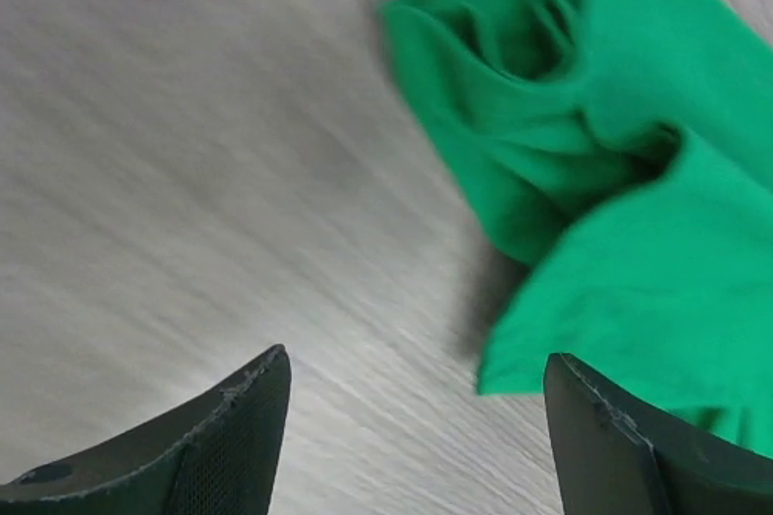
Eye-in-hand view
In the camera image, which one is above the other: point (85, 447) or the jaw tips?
the jaw tips
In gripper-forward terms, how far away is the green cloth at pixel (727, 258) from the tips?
8.5 cm
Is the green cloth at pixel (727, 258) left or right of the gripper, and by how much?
12.4 cm right
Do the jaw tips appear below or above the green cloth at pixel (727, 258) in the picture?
below
